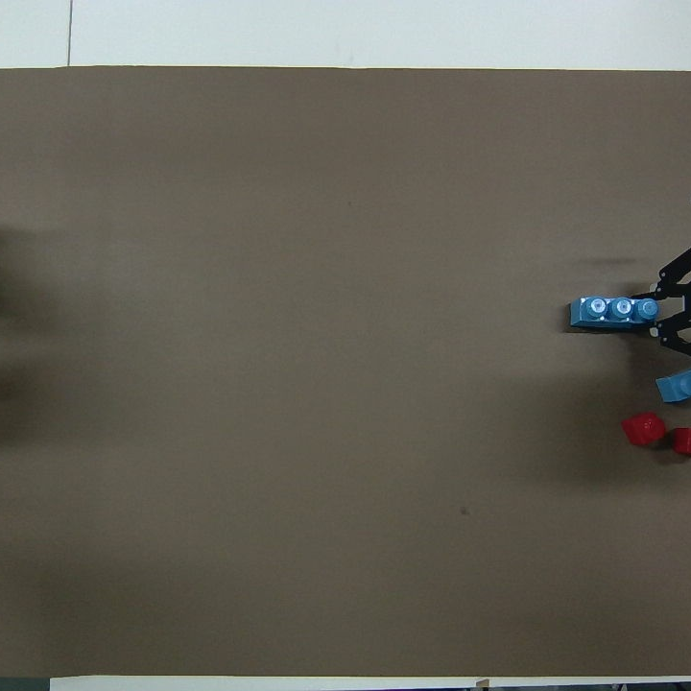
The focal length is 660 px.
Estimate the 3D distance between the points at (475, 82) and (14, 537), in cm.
84.4
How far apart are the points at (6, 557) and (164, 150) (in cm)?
56.1
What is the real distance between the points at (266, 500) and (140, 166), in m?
0.476
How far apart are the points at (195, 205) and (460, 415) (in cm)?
44.7
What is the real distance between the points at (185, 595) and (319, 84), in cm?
69.0
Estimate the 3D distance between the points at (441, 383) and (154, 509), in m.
0.403
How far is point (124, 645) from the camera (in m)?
0.816
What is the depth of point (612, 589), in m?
0.823
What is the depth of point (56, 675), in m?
0.806
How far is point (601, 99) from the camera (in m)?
0.898
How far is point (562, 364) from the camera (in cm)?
85.1
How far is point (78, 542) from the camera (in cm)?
82.5
